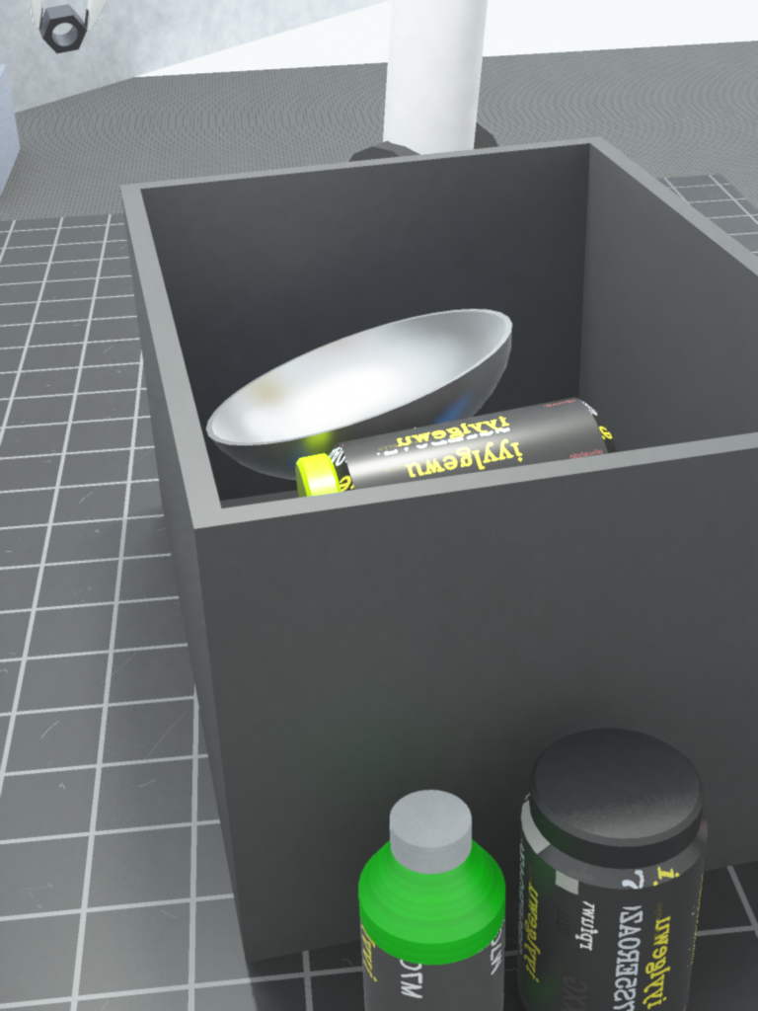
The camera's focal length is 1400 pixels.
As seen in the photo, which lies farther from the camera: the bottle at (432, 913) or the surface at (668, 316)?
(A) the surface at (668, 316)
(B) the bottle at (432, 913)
A
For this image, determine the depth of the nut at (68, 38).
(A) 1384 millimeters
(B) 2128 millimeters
A
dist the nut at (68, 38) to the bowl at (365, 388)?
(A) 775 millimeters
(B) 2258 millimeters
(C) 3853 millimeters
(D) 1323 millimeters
A
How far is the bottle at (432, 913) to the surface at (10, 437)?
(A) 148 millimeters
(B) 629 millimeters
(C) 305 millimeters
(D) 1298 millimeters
B
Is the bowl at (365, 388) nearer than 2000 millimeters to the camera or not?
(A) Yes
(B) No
A
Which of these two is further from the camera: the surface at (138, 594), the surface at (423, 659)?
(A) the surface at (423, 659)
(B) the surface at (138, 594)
B
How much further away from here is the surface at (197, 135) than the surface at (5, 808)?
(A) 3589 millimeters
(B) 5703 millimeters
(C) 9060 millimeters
A
